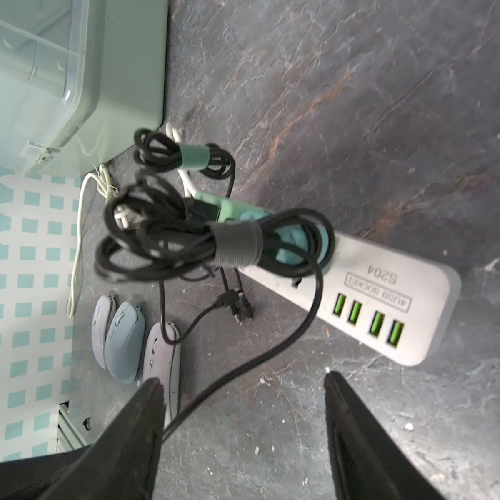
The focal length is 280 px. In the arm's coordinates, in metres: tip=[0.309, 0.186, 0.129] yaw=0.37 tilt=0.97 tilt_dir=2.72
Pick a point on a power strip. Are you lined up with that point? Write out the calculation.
Power strip: pixel (390, 294)
Going straight down, the gripper lands at: (376, 351)
Error right in the picture ≈ 0.021 m
Error up in the picture ≈ 0.034 m
Picture right, in the arm's axes = (cos(yaw), sin(yaw)) = (cos(0.37), sin(0.37)) = (0.932, 0.362)
Picture up, in the arm's axes = (-sin(yaw), cos(yaw)) = (-0.362, 0.932)
Move = error right * picture right + error up * picture up = 0.021 * (0.932, 0.362) + 0.034 * (-0.362, 0.932) = (0.007, 0.039) m
Goal = tip + move = (0.309, 0.186) + (0.007, 0.039) = (0.316, 0.225) m
Distance to move = sqrt(0.007^2 + 0.039^2) = 0.040 m
Lined up (within 0.02 m)? 0.040 >= 0.02, so no
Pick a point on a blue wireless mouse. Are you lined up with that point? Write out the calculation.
Blue wireless mouse: pixel (126, 328)
Going straight down, the gripper lands at: (376, 351)
Error right in the picture ≈ -0.316 m
Error up in the picture ≈ -0.013 m, after correcting for the viewing angle (in raw pixels, the point is above the landing spot)
Picture right, in the arm's axes = (cos(yaw), sin(yaw)) = (cos(0.37), sin(0.37)) = (0.932, 0.362)
Picture up, in the arm's axes = (-sin(yaw), cos(yaw)) = (-0.362, 0.932)
Move = error right * picture right + error up * picture up = -0.316 * (0.932, 0.362) + (-0.013) * (-0.362, 0.932) = (-0.290, -0.127) m
Goal = tip + move = (0.309, 0.186) + (-0.290, -0.127) = (0.019, 0.059) m
Distance to move = sqrt((-0.290)^2 + (-0.127)^2) = 0.317 m
Lined up (within 0.02 m)? 0.317 >= 0.02, so no
